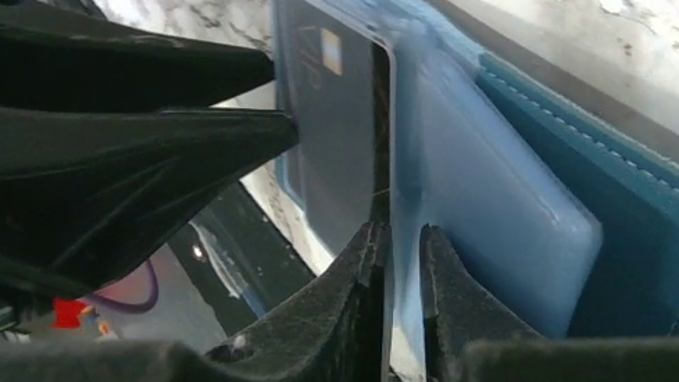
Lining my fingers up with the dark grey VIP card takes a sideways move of 0.018 meters to the left.
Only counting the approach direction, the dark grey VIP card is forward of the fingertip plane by 0.037 meters.
